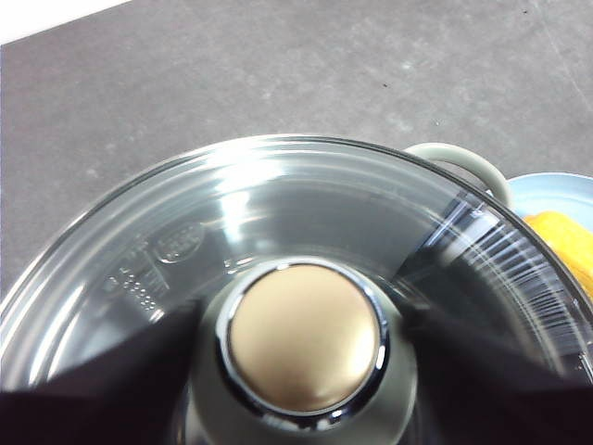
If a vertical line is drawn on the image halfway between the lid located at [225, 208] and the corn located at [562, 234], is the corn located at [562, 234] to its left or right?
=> right
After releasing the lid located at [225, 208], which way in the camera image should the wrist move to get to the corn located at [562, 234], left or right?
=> right
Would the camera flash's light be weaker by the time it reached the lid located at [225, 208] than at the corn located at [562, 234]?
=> no
